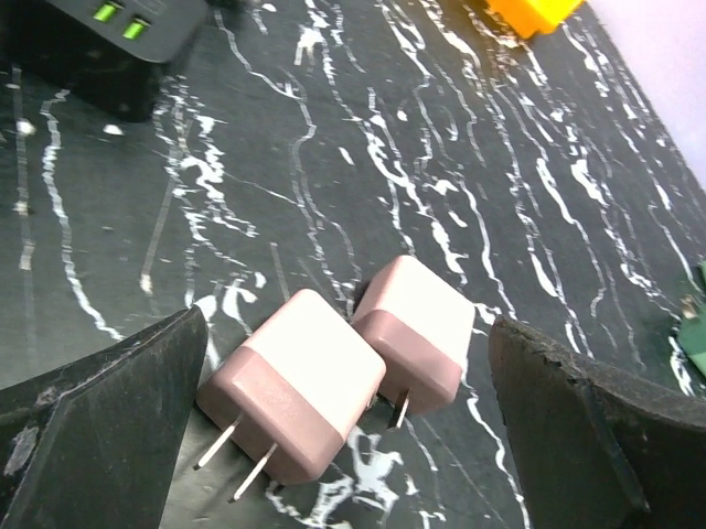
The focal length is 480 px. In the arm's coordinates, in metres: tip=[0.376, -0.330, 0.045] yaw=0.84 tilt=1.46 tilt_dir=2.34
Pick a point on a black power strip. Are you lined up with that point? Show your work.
Black power strip: pixel (103, 46)
Going straight down, the gripper lands at: (335, 330)
Gap right in the picture: about -0.089 m
Gap up in the picture: about 0.079 m
Picture right, in the arm's axes = (cos(yaw), sin(yaw)) = (cos(0.84), sin(0.84)) = (0.667, 0.745)
Picture up, in the arm's axes = (-sin(yaw), cos(yaw)) = (-0.745, 0.667)
Move = gap right * picture right + gap up * picture up = -0.089 * (0.667, 0.745) + 0.079 * (-0.745, 0.667) = (-0.118, -0.014) m
Goal = tip + move = (0.376, -0.330) + (-0.118, -0.014) = (0.258, -0.344) m
Distance to move = sqrt((-0.118)^2 + (-0.014)^2) = 0.119 m
Lined up (within 0.02 m)? 0.119 >= 0.02, so no
